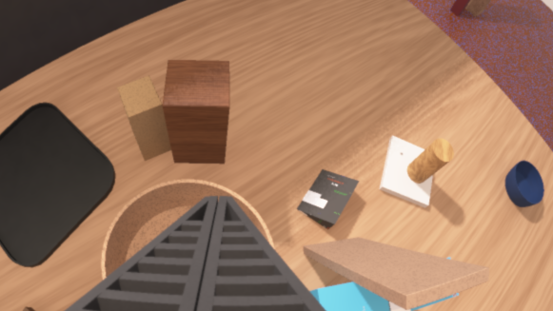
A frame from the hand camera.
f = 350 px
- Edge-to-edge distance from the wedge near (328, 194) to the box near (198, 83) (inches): 4 inches
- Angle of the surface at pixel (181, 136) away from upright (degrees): 0 degrees
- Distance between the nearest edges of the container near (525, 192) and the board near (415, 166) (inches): 6 inches
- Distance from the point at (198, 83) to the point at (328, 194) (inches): 8 inches
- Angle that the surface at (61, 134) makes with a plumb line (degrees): 90 degrees
